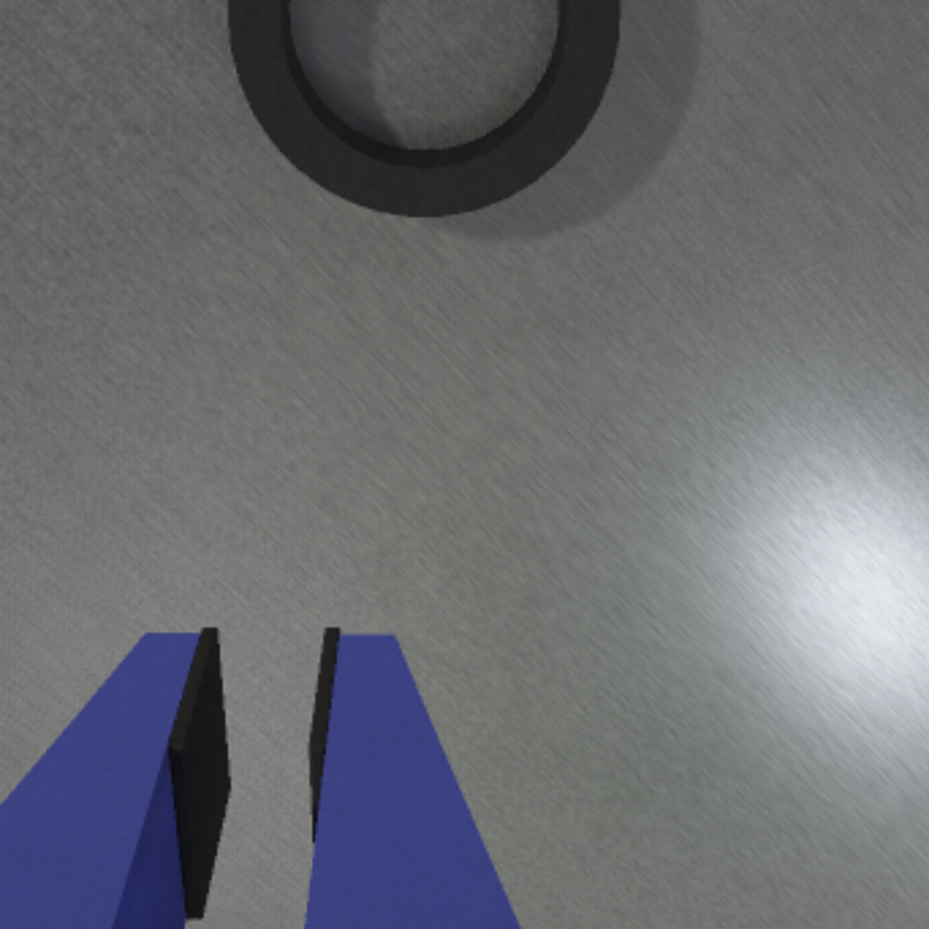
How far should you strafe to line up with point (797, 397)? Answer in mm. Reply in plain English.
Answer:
The lateral shift required before the jaws line up with point (797, 397) is 130 millimeters to the right.
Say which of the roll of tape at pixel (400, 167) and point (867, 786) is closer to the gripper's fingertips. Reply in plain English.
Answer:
Of the roll of tape at pixel (400, 167) and point (867, 786), the manipulator's fingertips sit nearer to the roll of tape at pixel (400, 167).
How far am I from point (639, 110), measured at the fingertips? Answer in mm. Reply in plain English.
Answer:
Distance from the fingertips to point (639, 110): 288 millimeters.
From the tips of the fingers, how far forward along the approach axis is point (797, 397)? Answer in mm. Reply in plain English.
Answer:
The gripper's remaining advance to be level with point (797, 397) is 277 millimeters.
